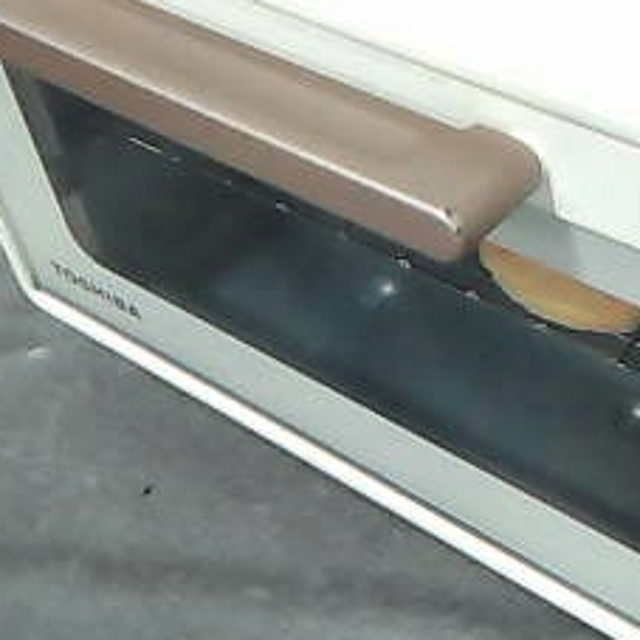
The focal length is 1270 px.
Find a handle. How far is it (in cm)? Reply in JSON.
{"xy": [418, 181], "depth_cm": 22.9}
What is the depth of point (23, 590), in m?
0.426
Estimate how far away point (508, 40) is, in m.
0.230
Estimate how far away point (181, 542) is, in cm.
42.8
